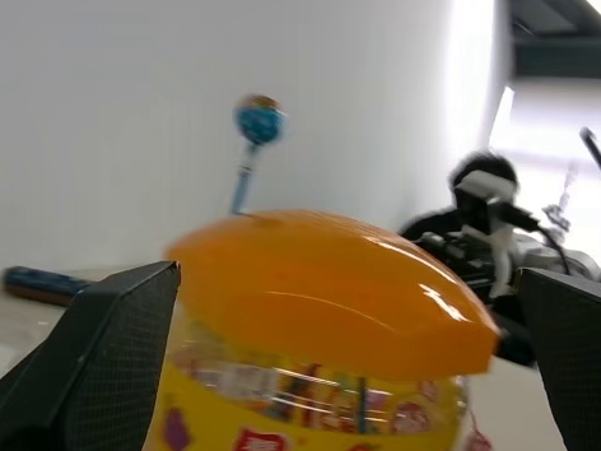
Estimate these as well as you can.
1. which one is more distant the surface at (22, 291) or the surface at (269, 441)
surface at (22, 291)
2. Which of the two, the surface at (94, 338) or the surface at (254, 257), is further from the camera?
surface at (254, 257)
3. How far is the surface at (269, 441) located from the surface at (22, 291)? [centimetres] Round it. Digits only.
55
